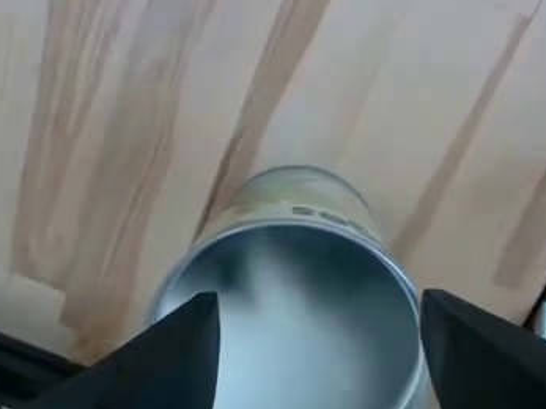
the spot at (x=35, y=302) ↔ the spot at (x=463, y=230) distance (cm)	18.7
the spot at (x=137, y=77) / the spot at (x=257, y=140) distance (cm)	5.3
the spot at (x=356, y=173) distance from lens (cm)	20.4
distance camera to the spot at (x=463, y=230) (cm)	20.6
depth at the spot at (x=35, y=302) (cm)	22.5
